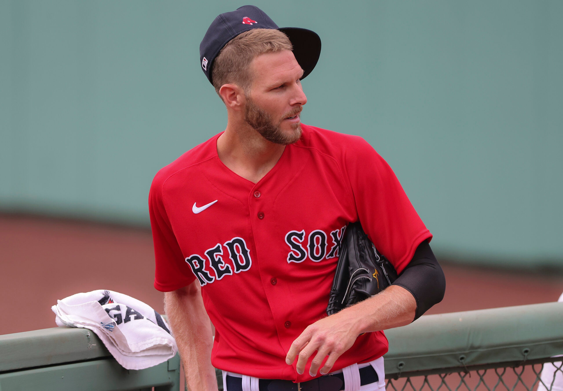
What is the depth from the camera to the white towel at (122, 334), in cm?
1393.7
